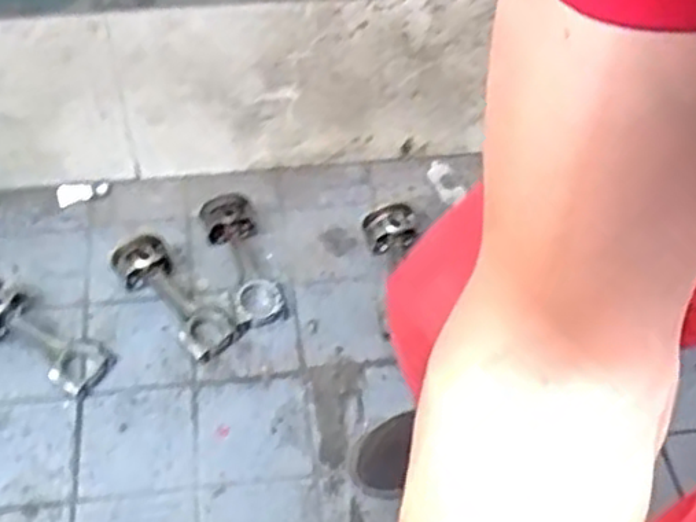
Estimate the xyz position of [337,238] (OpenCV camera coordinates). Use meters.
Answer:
(-0.018, -0.036, 1.361)

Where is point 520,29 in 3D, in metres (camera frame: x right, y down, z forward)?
(0.057, -0.077, 0.285)

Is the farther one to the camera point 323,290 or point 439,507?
point 323,290

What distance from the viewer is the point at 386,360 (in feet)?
4.018

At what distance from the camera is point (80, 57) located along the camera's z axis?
122.8cm

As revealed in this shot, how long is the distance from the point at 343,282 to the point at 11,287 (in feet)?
1.599

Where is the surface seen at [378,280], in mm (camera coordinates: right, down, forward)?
(46, 31, 1314)

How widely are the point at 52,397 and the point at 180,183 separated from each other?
415 millimetres

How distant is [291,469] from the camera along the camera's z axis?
1.112m

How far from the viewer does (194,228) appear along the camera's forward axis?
53.00 inches

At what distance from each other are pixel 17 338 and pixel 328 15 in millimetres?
644

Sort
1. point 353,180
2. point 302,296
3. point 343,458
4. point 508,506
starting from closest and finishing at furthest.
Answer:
1. point 508,506
2. point 343,458
3. point 302,296
4. point 353,180

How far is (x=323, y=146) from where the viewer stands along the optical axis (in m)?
1.424

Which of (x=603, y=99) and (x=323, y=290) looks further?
(x=323, y=290)

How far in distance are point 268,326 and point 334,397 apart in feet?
0.501

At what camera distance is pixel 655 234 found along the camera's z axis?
0.900 ft

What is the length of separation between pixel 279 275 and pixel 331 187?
0.663 ft

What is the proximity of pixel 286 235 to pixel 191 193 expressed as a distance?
0.177 metres

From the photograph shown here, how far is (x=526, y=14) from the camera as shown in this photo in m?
0.280

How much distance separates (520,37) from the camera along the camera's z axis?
287mm

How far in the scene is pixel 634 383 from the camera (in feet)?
1.052

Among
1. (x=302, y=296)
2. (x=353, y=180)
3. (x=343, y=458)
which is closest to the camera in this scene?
(x=343, y=458)
